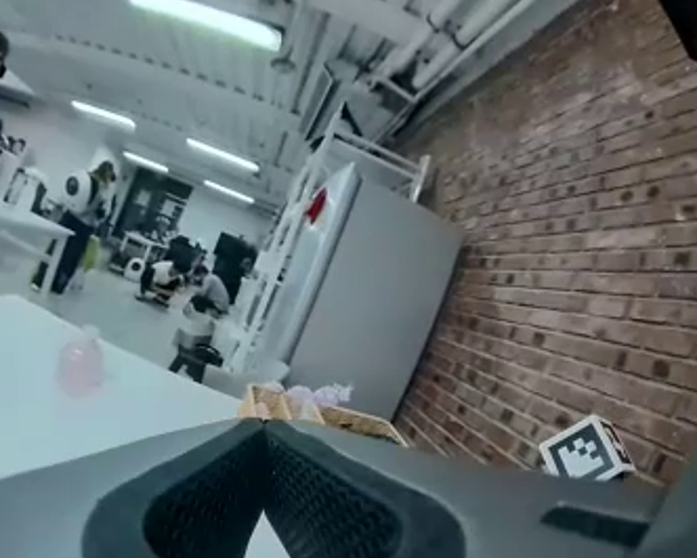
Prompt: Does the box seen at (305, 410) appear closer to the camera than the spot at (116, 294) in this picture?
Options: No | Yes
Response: Yes

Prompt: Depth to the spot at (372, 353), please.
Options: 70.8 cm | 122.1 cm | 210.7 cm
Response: 122.1 cm

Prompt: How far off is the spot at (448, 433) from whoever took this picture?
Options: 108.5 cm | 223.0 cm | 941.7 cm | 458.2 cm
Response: 108.5 cm

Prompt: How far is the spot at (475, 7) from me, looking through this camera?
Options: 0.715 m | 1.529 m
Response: 1.529 m

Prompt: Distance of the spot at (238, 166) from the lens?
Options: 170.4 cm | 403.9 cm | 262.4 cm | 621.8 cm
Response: 403.9 cm

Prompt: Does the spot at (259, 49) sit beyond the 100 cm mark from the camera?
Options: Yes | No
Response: Yes

